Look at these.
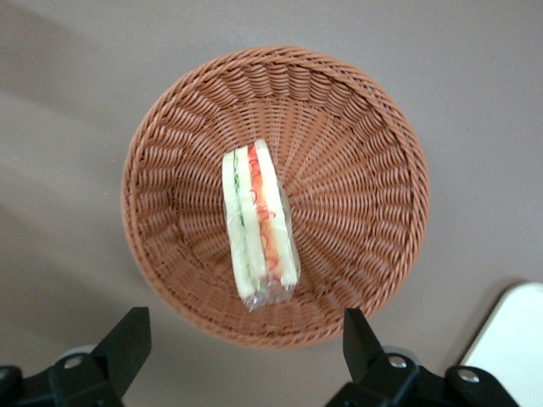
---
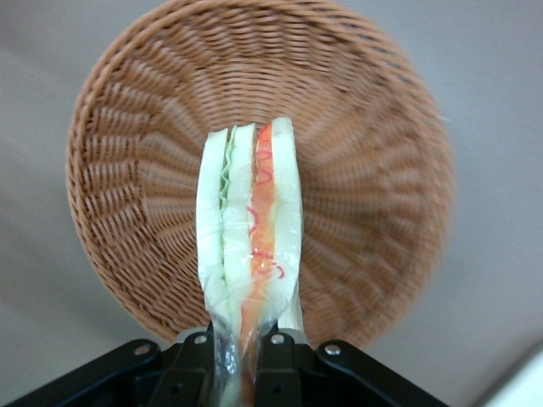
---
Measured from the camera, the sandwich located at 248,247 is 13.8 cm away.
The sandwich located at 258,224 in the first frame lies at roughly 27.4 cm from the camera.
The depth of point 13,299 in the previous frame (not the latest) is 39.6 cm.
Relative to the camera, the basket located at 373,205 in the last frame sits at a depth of 27.0 cm.
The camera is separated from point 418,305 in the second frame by 30.0 cm.
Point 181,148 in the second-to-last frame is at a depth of 34.3 cm.
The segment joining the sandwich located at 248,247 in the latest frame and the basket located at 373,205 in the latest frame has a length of 16.2 cm.
